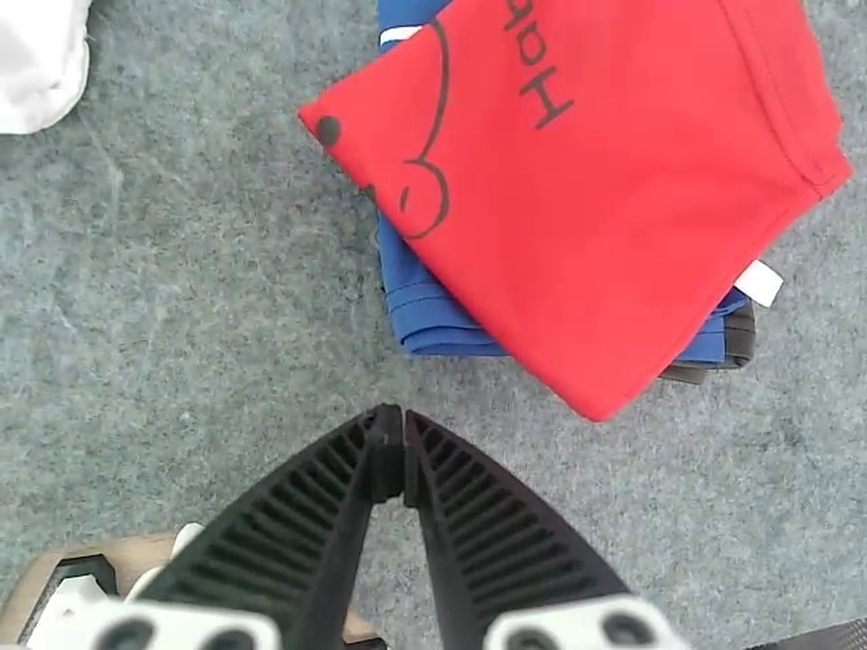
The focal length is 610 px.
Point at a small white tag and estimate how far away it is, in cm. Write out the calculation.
Pixel: (760, 280)
Opposite edges: (745, 271), (775, 295)
Span in the image = sqrt((775 - 745)**2 + (295 - 271)**2) = 38 px
Real span ~ 1.5 cm
Depth = focal length * real span / span in the image = 610 * 1.5 / 38 = 24.1 cm
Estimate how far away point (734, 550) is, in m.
0.30
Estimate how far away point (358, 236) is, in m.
0.24
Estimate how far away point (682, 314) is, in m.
0.21
